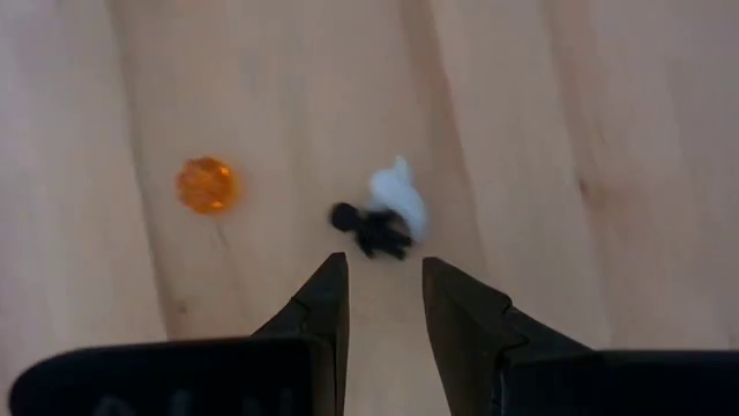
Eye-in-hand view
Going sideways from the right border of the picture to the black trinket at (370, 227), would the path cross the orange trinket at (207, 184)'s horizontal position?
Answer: No.
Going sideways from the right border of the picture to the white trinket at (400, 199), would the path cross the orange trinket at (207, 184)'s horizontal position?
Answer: No.
